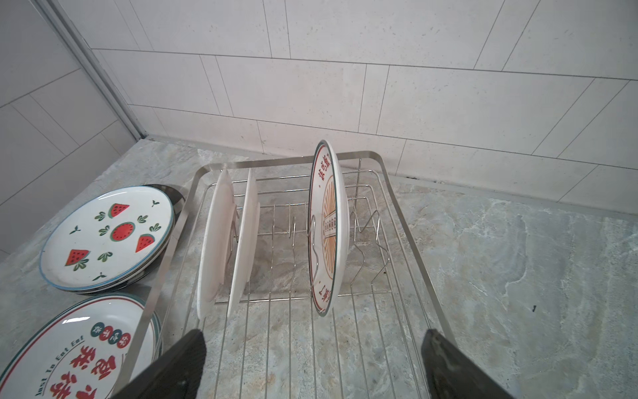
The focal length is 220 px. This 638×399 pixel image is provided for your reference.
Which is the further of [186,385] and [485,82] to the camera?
[485,82]

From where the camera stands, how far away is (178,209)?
441 mm

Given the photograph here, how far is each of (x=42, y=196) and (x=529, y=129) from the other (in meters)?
0.992

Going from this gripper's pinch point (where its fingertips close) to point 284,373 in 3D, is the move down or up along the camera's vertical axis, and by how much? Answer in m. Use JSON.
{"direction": "down", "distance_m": 0.145}

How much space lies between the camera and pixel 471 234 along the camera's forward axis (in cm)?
39.5

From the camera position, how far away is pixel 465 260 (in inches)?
14.54

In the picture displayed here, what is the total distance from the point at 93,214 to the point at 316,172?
44.7 cm

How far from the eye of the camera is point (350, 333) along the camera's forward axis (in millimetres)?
317

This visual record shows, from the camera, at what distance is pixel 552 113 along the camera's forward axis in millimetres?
349

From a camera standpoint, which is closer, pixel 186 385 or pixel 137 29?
pixel 186 385

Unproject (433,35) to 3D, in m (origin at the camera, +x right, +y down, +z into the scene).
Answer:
(0.183, -0.245, 0.325)

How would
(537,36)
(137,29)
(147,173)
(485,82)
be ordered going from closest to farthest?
1. (537,36)
2. (485,82)
3. (137,29)
4. (147,173)

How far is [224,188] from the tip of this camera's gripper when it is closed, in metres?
0.205

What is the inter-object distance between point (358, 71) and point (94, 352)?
58.0cm

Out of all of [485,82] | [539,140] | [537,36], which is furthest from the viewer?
[539,140]

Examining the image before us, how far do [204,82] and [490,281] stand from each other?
2.140 feet

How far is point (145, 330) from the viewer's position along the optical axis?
0.242 meters

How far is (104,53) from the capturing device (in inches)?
20.25

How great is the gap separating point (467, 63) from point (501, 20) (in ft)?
0.167

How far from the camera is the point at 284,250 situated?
0.400 metres

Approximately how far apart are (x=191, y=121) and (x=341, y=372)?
0.627 m

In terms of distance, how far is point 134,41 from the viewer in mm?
471

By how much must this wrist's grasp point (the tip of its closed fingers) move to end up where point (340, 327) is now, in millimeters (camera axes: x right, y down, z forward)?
(49, 101, 228)

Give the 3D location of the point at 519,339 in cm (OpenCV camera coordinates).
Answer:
(28.8, 15.6, 30.0)

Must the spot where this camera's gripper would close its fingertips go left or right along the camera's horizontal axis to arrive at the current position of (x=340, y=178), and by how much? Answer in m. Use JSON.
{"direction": "right", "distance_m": 0.032}

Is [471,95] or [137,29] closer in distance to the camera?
[471,95]

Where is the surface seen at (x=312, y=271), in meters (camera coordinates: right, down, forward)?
(0.009, 0.084, 0.356)
